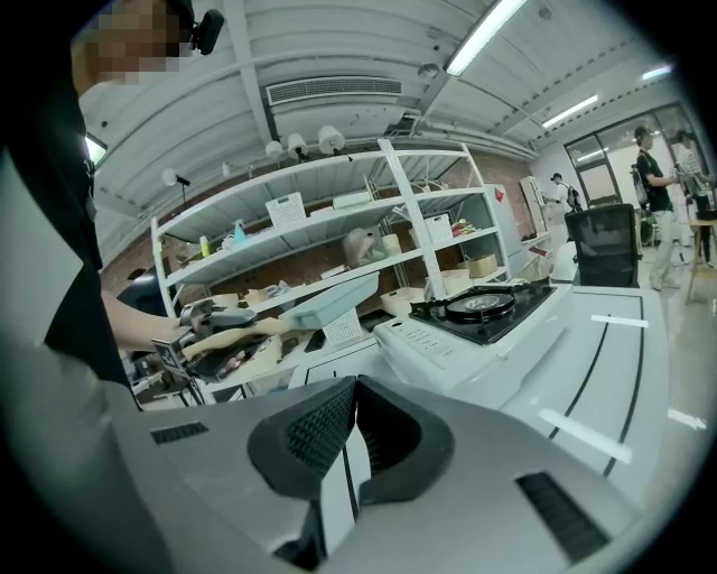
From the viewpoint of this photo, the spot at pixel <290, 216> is 105.8cm away.
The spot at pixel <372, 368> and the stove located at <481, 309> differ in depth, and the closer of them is the stove located at <481, 309>.
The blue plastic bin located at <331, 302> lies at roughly 25.2cm from the camera.
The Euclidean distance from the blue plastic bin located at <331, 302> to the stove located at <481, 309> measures 24.5cm.
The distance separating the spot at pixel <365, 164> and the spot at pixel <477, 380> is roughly 155.4cm.
